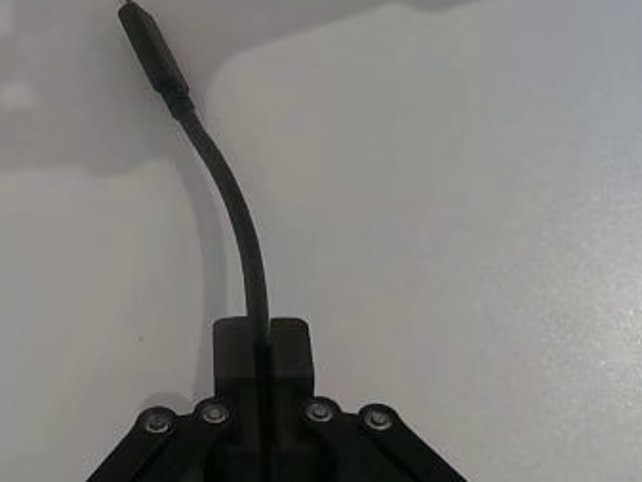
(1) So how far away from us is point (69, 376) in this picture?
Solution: 8.8 inches or so.
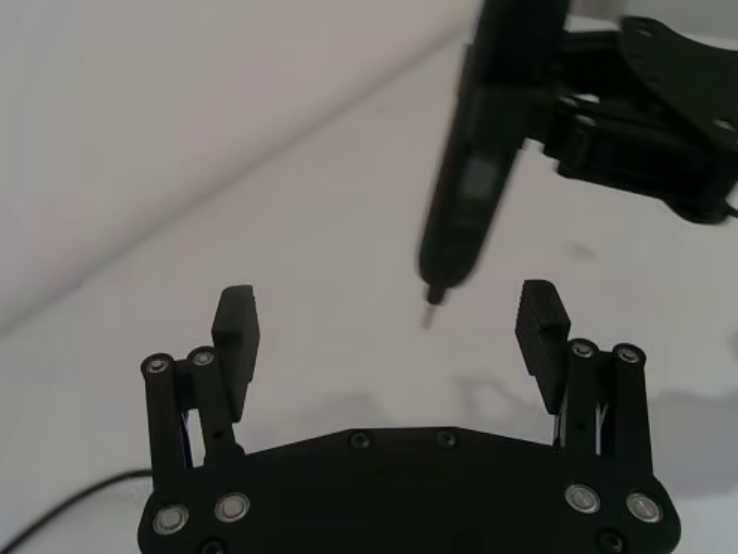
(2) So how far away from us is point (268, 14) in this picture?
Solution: 22.1 inches or so.
